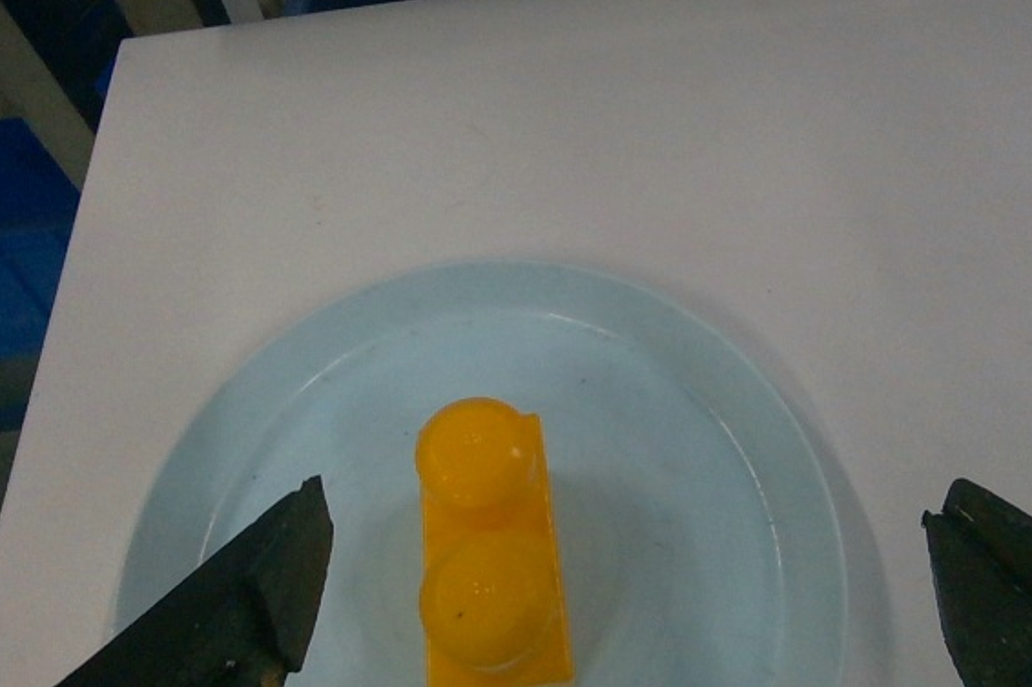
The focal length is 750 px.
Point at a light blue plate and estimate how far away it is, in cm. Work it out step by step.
Pixel: (728, 447)
Edge pixels: (141, 518), (834, 518)
Span in the image = 834 - 141 = 693 px
Actual span ≈ 18.3 cm
Distance = focal length * actual span / span in the image = 750 * 18.3 / 693 = 19.8 cm
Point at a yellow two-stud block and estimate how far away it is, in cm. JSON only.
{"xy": [489, 567], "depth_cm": 14.3}
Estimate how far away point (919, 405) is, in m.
0.225
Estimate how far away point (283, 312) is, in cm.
25.3
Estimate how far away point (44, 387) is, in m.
0.239
